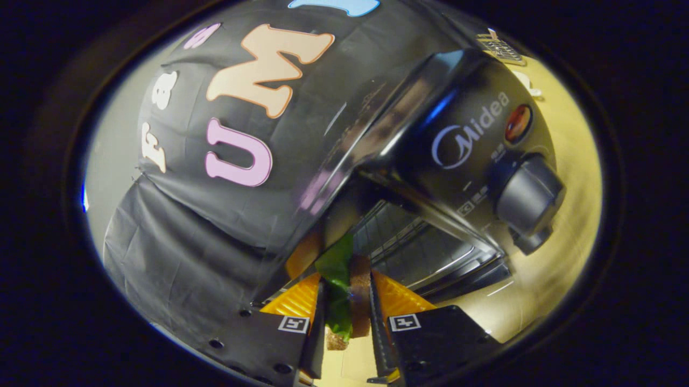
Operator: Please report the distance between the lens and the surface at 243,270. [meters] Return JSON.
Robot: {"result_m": 0.656}
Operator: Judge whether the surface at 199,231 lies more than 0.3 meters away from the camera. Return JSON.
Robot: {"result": true}
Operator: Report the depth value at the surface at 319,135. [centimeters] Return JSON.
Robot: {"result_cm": 51.3}
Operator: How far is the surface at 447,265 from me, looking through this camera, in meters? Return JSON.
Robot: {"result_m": 0.157}
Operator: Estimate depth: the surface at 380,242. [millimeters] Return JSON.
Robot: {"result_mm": 275}
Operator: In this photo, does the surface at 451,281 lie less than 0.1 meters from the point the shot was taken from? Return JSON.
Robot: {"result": false}
